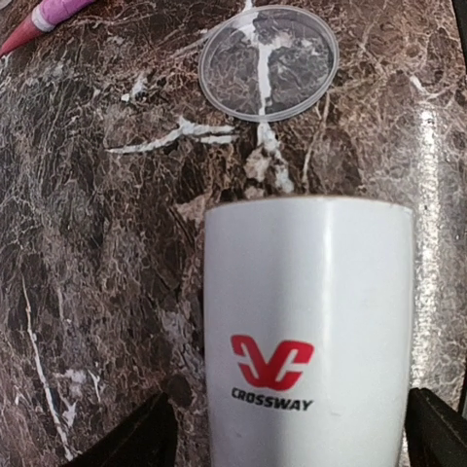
Aligning the fingers with the pink handle, as seen in the wrist camera, takes a vertical move of 0.165 meters up.
Depth-wise, along the approach, the pink handle lies in front of the fingers by 0.144 meters.
Horizontally, the pink handle is offset from the gripper to the left.
The Euclidean distance from the gripper fingertips to the red logo is 0.034 meters.
